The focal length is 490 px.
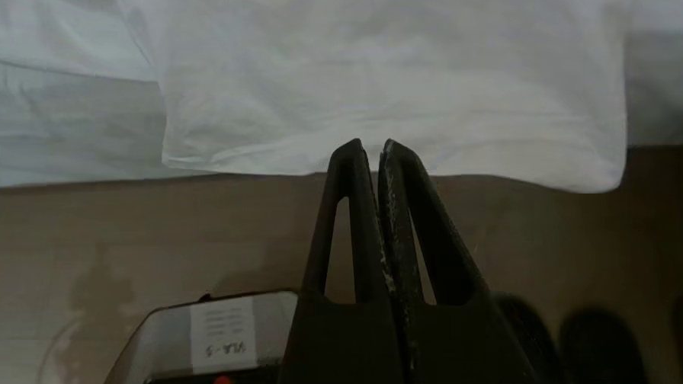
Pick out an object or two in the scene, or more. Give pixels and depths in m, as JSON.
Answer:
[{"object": "duvet", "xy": [385, 68], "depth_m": 0.372}]

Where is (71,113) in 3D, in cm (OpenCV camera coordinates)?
(-31.0, -9.1, 56.4)

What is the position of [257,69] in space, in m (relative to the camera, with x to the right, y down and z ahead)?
(-0.070, -0.101, 0.406)

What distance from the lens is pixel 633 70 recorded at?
43.1cm

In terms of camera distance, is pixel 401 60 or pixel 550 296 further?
pixel 550 296

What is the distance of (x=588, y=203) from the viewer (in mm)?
899

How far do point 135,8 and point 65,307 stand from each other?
88.9 cm

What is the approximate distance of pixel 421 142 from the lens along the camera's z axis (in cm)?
37.9

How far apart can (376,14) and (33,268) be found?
1.09m

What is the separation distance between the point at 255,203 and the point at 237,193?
4.8cm

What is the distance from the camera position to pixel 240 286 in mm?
987

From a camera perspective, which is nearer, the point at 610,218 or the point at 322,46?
the point at 322,46

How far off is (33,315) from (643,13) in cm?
122.6

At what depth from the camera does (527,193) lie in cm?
91.5

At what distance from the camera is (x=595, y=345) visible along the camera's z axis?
833 millimetres

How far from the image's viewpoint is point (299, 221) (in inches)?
38.61

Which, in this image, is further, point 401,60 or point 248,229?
point 248,229

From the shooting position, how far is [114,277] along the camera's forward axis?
3.477ft
